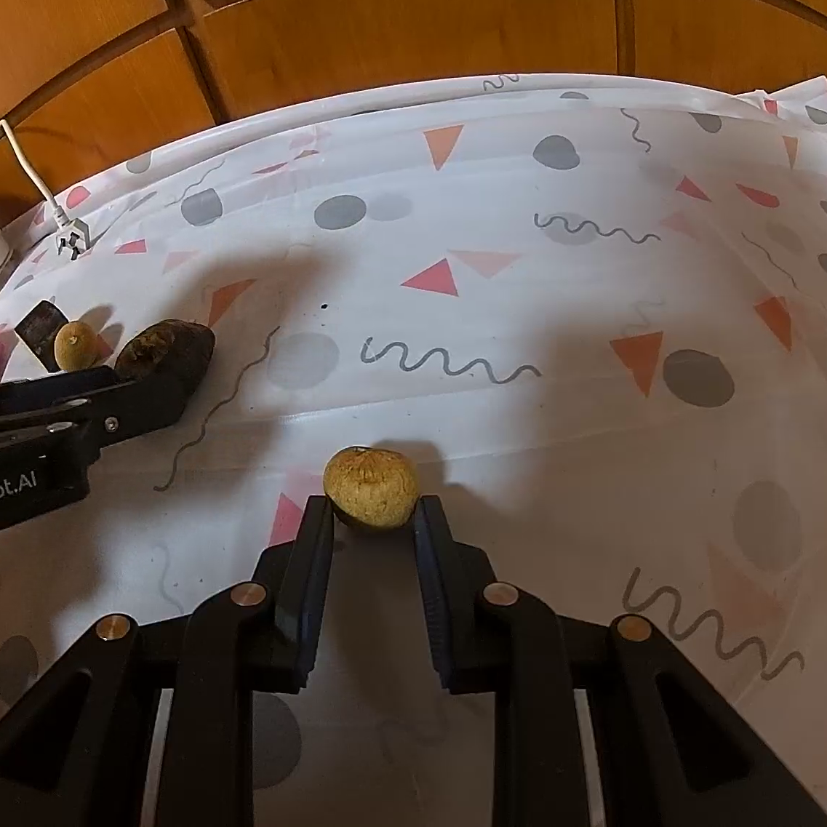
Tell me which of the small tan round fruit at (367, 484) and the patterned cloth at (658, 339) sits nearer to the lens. The small tan round fruit
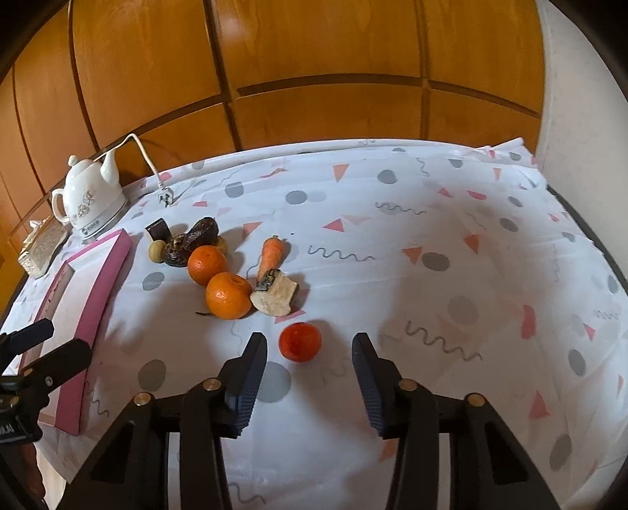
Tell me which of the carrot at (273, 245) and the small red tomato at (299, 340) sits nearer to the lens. The small red tomato
